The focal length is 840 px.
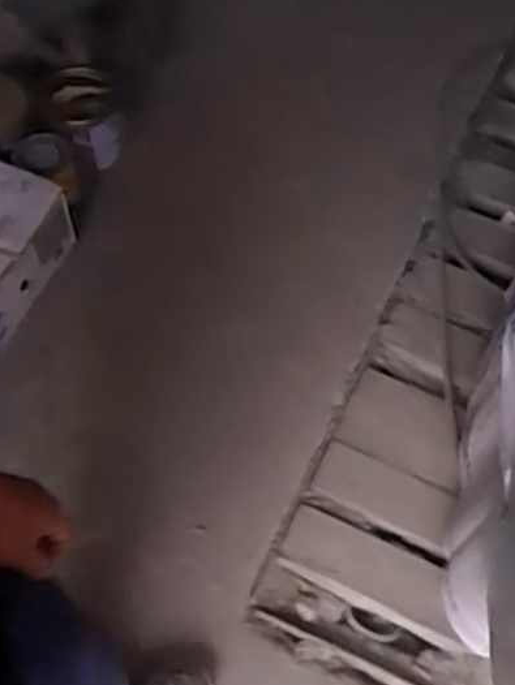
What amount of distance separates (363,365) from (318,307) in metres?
0.145

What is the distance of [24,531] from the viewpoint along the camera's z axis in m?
0.669

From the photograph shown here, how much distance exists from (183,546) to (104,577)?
0.433ft

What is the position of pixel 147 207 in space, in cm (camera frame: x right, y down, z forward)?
(-22.4, -27.7, 170.9)

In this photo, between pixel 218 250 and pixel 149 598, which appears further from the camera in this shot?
pixel 218 250

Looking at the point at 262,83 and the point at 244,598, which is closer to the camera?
the point at 244,598

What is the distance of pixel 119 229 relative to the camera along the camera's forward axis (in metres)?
1.677

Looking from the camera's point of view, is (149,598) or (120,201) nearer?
(149,598)

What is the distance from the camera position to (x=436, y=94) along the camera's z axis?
6.127ft

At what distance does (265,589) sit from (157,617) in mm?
176

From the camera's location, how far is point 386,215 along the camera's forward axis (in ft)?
5.753

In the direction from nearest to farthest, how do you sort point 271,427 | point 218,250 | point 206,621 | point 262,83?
point 206,621, point 271,427, point 218,250, point 262,83

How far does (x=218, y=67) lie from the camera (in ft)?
6.114

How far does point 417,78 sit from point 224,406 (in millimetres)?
897

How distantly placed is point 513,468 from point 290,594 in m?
0.525

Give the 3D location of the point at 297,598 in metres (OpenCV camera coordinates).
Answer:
(0.067, 0.418, 1.396)

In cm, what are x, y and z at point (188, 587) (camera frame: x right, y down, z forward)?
(-11.0, 39.1, 136.8)

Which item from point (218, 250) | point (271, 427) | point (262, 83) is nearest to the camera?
point (271, 427)

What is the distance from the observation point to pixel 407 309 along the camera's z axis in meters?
1.649

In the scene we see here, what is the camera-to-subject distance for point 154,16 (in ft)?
5.831

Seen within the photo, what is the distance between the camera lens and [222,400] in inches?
61.29

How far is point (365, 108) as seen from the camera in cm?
185.5

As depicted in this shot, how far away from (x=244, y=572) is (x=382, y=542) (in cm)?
23.3
